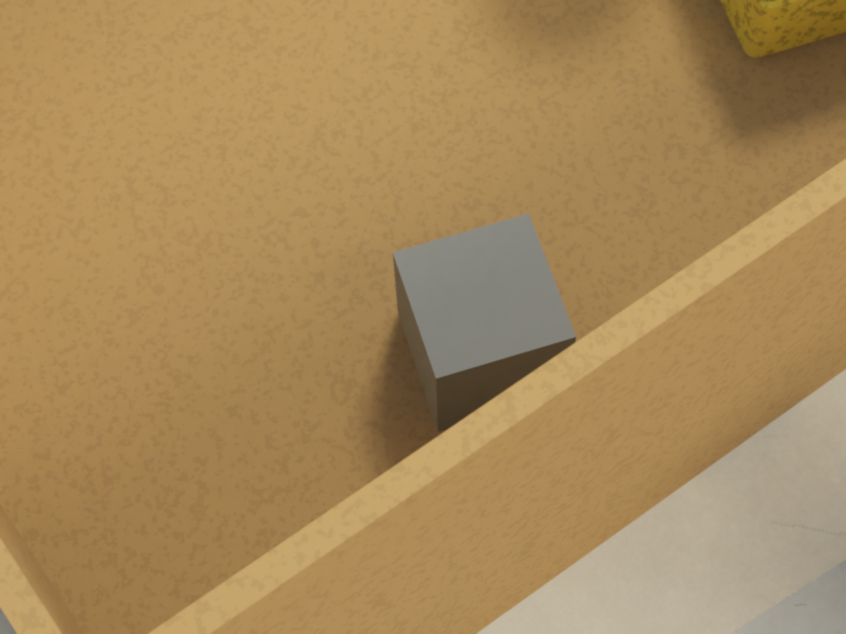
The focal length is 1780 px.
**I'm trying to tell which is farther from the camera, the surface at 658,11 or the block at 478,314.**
surface at 658,11

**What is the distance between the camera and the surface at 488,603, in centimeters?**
38.6

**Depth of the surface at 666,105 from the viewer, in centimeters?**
45.5

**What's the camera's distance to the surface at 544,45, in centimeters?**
46.3

